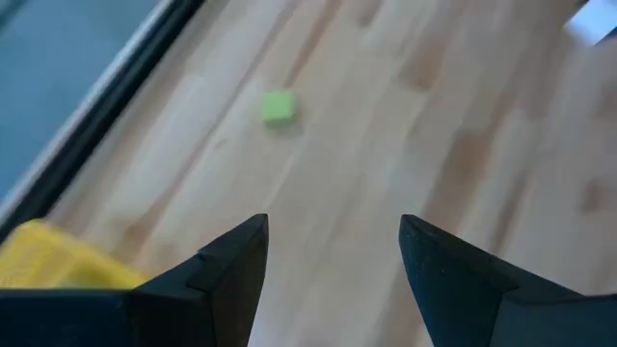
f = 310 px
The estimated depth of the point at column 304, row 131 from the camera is 330 mm.
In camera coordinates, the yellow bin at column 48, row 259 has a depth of 270 mm.
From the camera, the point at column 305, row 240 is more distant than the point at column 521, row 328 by 247 mm.
